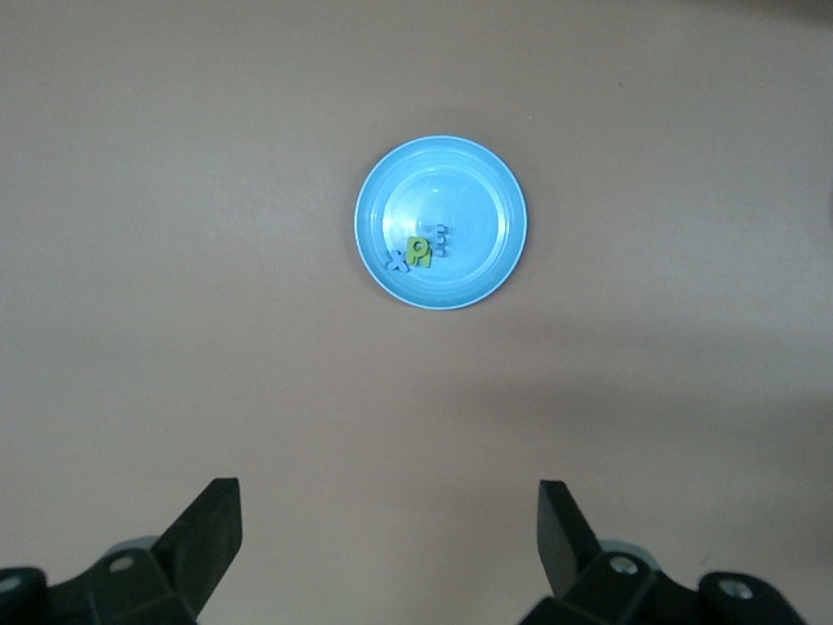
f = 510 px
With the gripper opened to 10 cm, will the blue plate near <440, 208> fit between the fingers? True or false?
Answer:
False
